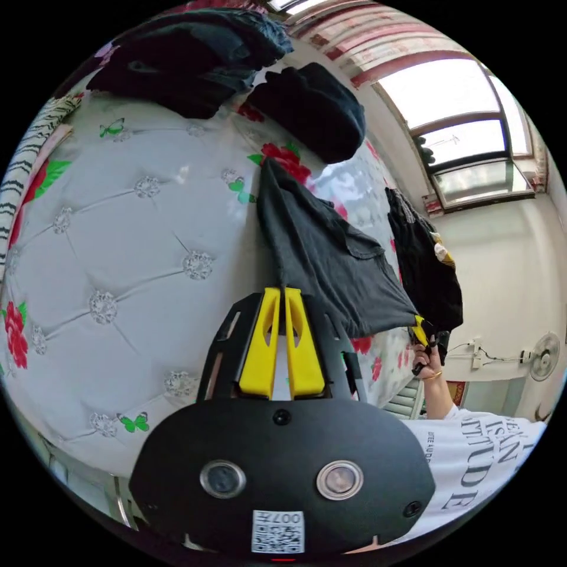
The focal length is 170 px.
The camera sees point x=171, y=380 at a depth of 139 mm.
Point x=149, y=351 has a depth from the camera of 130 mm.
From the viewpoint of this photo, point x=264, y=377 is 64 mm away.
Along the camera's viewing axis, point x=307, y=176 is 324 mm out.
